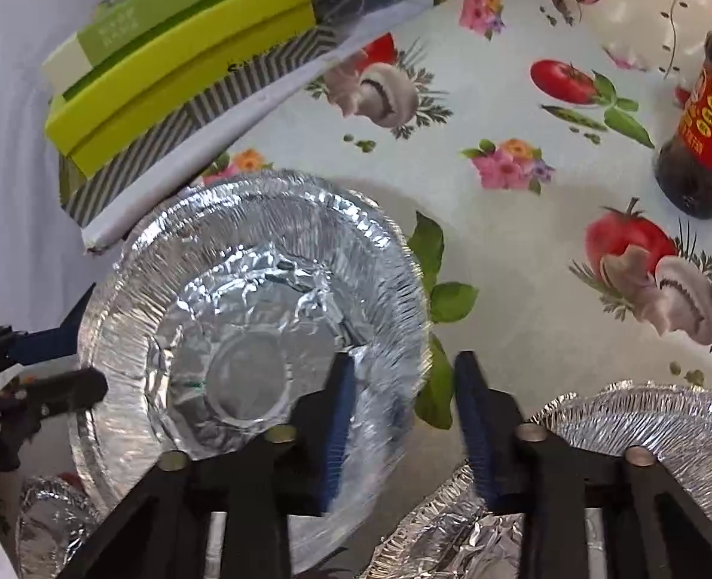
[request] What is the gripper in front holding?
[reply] The gripper's jaws are open and don't appear to be holding anything.
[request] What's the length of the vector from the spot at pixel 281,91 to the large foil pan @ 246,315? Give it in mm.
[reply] 239 millimeters
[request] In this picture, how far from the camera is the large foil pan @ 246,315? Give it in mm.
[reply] 189 millimeters
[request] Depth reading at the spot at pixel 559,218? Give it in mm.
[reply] 181 millimeters
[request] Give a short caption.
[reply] Robot gripper above a cluttered, patterned tabletop
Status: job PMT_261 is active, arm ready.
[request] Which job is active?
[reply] The active job is PMT_261.
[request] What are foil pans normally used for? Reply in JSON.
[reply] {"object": "foil pan", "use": "baking, holding or serving food"}
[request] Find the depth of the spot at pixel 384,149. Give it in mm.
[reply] 231 millimeters
